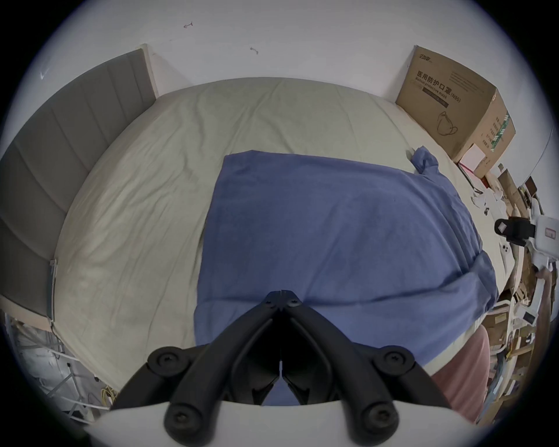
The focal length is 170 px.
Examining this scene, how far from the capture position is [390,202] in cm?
24.4

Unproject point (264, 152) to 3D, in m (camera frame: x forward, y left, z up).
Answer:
(0.289, 0.028, 0.134)

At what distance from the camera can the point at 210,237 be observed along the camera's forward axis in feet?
0.667

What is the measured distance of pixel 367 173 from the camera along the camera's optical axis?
272mm

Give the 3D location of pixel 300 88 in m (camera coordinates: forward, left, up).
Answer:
(0.542, -0.089, 0.573)

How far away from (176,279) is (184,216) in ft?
0.302

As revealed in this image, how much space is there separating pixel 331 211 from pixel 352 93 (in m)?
0.803

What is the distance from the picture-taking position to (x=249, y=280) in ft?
0.587

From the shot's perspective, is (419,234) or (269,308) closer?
(269,308)

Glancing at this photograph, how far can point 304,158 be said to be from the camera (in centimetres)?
28.0

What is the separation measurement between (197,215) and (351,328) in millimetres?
251

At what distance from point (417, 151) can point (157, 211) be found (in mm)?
613

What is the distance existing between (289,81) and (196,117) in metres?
0.536

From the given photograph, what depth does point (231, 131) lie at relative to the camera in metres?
0.330

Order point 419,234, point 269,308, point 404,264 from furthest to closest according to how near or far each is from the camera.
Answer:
point 419,234 → point 404,264 → point 269,308

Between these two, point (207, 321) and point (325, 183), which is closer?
point (207, 321)

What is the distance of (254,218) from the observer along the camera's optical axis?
0.218m

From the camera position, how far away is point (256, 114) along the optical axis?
1.239ft

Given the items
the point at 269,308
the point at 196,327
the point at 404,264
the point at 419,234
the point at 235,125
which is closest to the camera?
the point at 269,308

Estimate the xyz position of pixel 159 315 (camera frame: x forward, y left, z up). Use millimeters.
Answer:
(148, 149, -112)

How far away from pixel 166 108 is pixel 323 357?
2.625ft

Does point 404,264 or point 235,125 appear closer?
point 404,264

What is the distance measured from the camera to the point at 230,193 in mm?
238
